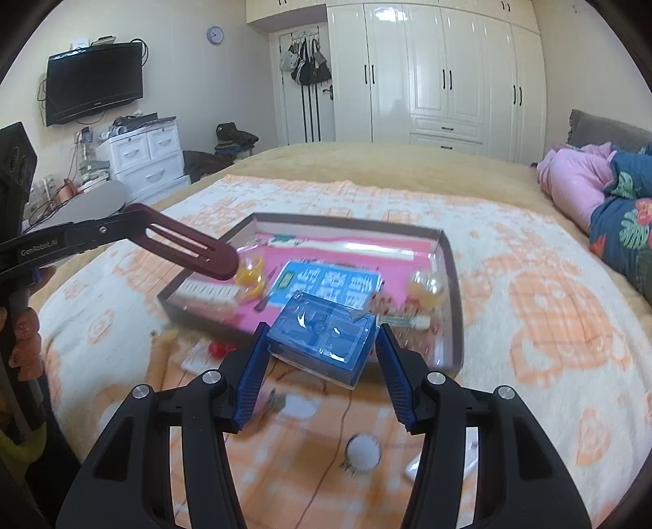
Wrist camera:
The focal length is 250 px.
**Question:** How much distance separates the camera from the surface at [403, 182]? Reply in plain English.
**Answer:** It's about 0.649 m away.

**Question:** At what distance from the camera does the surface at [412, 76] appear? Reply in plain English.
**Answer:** Maybe 1.824 m.

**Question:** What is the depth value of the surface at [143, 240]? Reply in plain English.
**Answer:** Around 0.151 m.

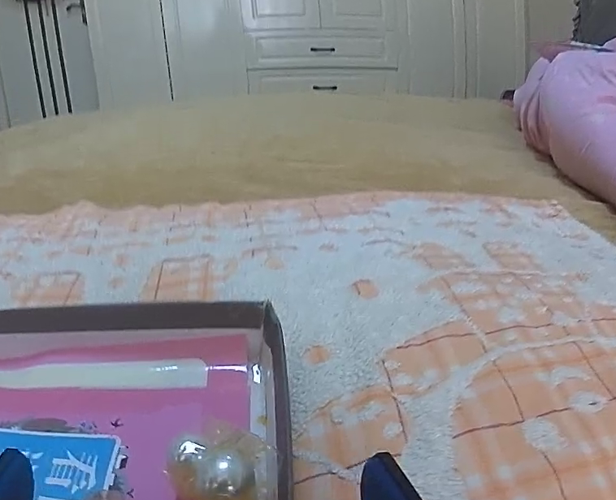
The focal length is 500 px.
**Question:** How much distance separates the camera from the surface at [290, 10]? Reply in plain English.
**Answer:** It's about 2.357 m away.

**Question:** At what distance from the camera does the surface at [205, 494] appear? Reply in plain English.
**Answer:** Maybe 0.172 m.

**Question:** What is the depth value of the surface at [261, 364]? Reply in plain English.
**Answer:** Around 0.281 m.

